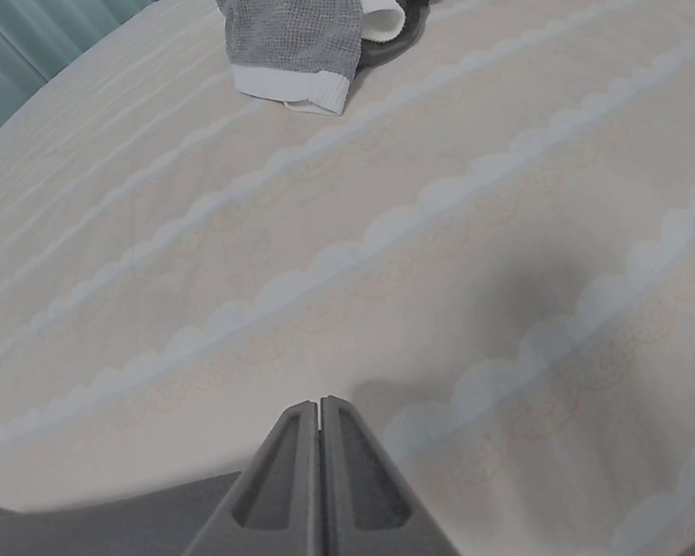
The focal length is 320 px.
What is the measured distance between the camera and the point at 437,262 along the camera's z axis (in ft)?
0.439

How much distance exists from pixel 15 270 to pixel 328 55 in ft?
1.161

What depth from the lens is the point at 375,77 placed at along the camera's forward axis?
19.4 centimetres

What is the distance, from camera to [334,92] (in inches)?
7.11

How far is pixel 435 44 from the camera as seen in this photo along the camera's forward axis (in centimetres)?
19.5

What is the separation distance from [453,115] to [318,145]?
0.080m

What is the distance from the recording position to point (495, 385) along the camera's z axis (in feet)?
0.362

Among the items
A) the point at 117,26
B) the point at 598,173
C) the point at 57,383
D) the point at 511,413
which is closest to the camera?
the point at 511,413

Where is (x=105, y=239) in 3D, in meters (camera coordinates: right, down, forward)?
(-0.177, -0.024, 0.198)

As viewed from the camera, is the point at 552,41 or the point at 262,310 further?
the point at 552,41

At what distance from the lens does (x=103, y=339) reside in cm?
16.1

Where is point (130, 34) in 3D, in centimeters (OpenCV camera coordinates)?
(-49.3, -55.3, 51.3)

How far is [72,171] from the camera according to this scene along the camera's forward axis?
267 mm

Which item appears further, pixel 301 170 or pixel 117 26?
pixel 117 26

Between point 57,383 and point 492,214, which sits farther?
point 57,383

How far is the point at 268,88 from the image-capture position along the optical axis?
0.666ft

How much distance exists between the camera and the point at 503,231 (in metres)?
0.131

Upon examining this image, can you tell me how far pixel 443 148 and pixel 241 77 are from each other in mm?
178

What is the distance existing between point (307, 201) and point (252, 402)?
0.329 feet

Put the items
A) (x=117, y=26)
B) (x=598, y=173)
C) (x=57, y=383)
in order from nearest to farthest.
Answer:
(x=598, y=173) → (x=57, y=383) → (x=117, y=26)

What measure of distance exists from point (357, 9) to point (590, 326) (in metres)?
0.210

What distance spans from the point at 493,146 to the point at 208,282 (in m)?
0.162

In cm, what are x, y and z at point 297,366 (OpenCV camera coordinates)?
(-2.0, 3.6, 13.0)
